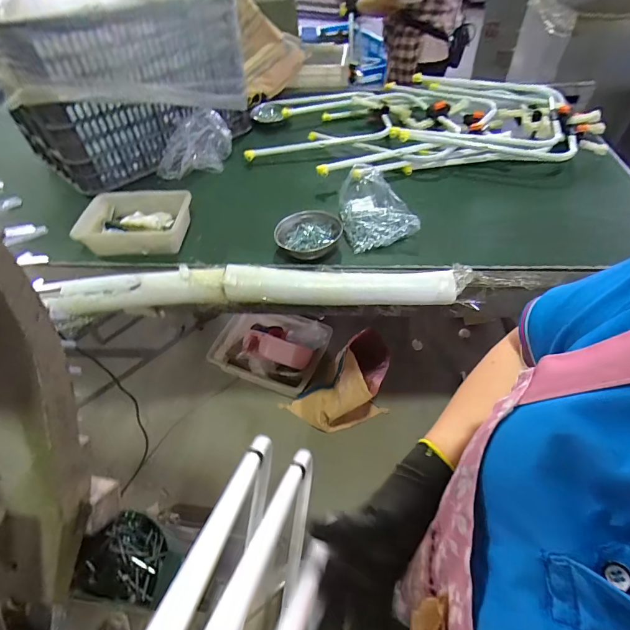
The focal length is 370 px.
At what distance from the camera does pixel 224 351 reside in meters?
1.743

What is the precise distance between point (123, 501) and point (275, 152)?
130.4cm

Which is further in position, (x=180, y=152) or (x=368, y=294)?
(x=180, y=152)

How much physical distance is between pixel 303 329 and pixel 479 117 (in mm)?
1036

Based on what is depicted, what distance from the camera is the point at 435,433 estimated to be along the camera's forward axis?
14.30 inches

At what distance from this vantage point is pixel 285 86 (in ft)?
4.729

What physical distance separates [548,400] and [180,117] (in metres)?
1.166

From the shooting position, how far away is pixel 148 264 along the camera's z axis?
2.786 feet

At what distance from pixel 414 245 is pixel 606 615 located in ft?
2.690

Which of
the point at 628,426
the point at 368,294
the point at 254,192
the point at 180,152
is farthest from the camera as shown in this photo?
the point at 254,192

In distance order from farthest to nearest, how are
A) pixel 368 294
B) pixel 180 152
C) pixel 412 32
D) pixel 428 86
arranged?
pixel 412 32, pixel 428 86, pixel 180 152, pixel 368 294

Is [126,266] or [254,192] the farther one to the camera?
[254,192]

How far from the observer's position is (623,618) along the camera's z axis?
137 mm

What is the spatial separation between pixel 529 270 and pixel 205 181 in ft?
3.028

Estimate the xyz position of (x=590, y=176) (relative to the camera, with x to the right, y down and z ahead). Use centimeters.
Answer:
(78.5, -39.3, 103.4)

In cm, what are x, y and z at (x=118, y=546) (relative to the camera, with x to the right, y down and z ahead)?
(-27.2, 32.3, 51.3)

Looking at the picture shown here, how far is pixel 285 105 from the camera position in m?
1.340

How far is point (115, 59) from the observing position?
897 mm

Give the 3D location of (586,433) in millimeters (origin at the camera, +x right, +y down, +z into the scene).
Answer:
(136, 59, 178)

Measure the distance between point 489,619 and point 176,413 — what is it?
1.636 meters

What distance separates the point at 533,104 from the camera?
1.307 m

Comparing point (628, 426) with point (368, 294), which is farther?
point (368, 294)

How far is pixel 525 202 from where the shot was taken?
98.1 cm
